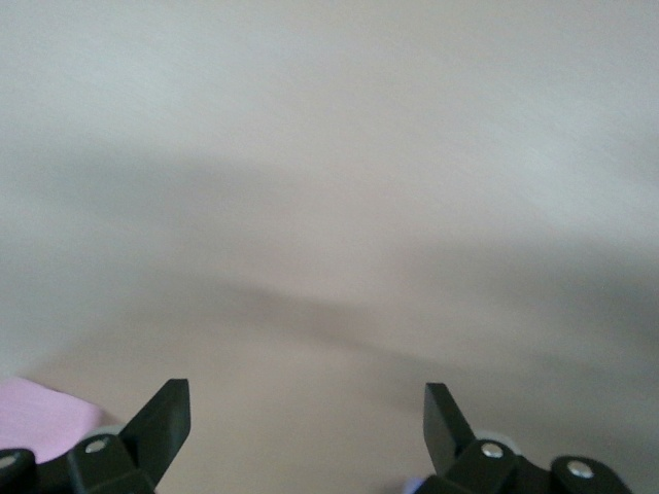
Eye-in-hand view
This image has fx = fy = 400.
The camera is separated from point <243, 216> by 9.5 inches.
Measured from the camera, point <368, 398> is 10.2 inches away.
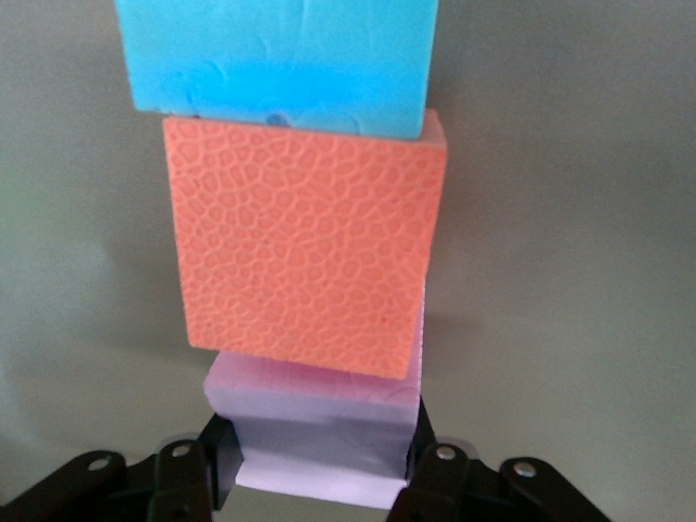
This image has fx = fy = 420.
The camera is separated from point <352, 204> by 3.5 inches.
Measured from the camera, point <220, 496> is 5.0 inches away.
